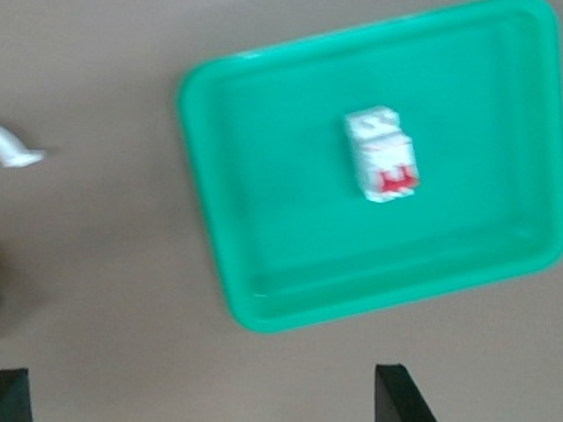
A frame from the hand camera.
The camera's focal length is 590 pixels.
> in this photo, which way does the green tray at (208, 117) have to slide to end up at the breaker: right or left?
right
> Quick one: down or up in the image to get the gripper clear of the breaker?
down
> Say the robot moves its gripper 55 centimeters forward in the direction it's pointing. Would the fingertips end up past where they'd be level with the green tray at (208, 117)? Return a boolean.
true
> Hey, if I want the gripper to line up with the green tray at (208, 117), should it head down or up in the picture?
up
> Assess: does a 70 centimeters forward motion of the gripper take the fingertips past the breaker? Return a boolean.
true
